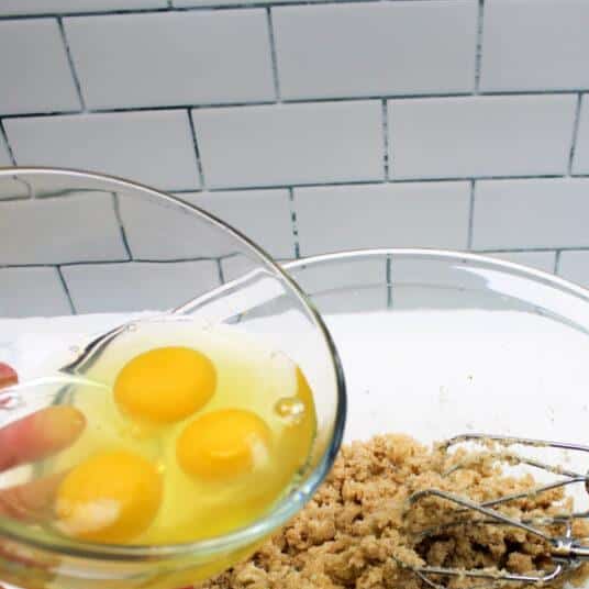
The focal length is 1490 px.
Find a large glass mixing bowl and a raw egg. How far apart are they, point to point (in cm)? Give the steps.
Large glass mixing bowl: pixel (501, 386), depth: about 73.3 cm
Raw egg: pixel (108, 498), depth: about 51.5 cm
Difference in the image plane: about 16.2 cm
Depth difference = 73.3 - 51.5 = 21.8 cm
Total distance = sqrt(difference in the image plane^2 + depth difference^2) = sqrt(16.2^2 + 21.8^2) = 27.2 cm
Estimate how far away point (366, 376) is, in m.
0.758
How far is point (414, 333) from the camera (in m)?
0.749
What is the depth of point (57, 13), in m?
0.781
